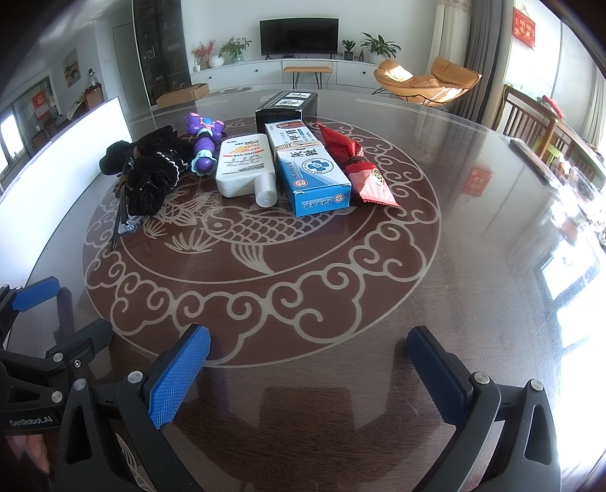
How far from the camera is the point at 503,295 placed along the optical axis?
11.3cm

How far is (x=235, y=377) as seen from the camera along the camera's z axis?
90mm

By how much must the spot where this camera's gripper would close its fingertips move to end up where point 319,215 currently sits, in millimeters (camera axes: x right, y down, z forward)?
(6, -62, 17)

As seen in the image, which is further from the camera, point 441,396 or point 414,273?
point 414,273

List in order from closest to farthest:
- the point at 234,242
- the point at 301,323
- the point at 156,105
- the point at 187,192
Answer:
the point at 301,323, the point at 234,242, the point at 187,192, the point at 156,105

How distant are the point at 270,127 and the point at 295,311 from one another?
0.553 feet

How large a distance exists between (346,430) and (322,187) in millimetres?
128

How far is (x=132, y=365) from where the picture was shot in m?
0.083

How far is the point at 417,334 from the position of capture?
9.2 cm

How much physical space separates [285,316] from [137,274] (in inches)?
3.96

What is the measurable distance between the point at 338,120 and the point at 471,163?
190 mm

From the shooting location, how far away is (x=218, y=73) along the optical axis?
190.0 centimetres

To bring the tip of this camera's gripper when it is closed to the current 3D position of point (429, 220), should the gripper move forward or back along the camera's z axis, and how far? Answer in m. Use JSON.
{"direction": "forward", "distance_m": 0.024}

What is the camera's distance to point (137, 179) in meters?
0.135

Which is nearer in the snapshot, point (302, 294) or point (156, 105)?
point (302, 294)

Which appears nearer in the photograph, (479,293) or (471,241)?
(479,293)

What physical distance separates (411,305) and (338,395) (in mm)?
59

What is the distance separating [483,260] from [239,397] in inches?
6.85

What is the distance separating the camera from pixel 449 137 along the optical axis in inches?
11.02

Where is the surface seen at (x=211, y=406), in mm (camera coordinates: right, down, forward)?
(-43, 68, 80)

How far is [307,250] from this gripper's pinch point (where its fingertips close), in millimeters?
39

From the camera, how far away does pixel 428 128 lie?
0.292m

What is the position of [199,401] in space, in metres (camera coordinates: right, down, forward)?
(-0.049, 0.067, 0.080)

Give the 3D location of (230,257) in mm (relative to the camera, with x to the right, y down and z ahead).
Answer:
(-44, 2, 125)

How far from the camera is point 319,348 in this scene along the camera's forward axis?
100mm

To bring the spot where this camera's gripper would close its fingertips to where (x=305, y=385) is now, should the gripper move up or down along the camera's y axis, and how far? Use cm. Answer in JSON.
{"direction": "down", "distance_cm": 2.1}

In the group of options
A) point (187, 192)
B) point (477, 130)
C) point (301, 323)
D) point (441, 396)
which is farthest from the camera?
point (477, 130)
